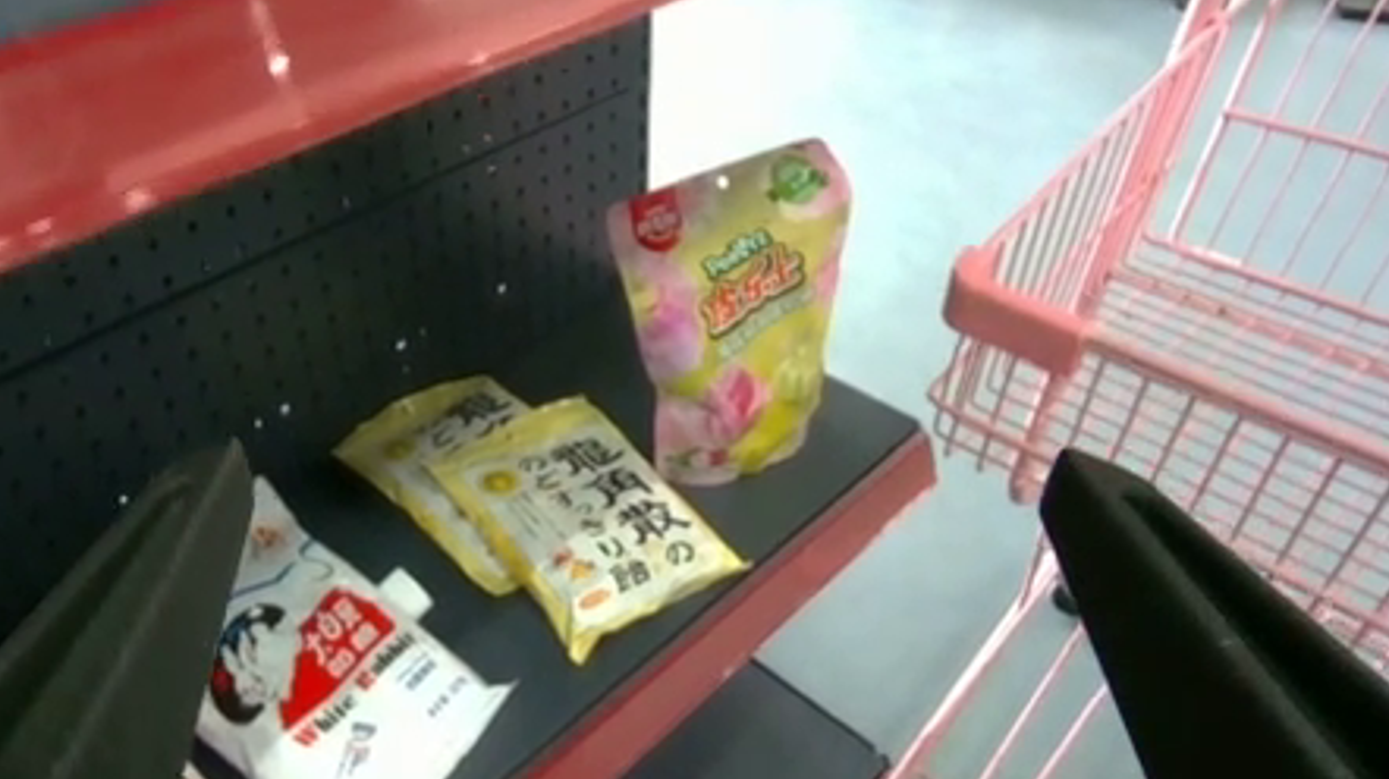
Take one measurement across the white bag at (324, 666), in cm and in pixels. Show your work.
Actual size ≈ 11.9 cm
Edge pixels: (239, 769), (384, 595)
Size in the image = √((384 − 239)² + (769 − 595)²) = 226 px
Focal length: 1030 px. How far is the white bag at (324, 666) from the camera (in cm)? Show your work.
Distance from the camera = focal length × actual size ÷ size in the image = 1030 × 11.9 ÷ 226 = 54.2 cm
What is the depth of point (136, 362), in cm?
60.1
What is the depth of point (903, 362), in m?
1.595
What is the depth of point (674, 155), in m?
2.133
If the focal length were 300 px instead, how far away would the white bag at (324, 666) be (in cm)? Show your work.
Distance from the camera = focal length × actual size ÷ size in the image = 300 × 11.9 ÷ 226 = 15.8 cm
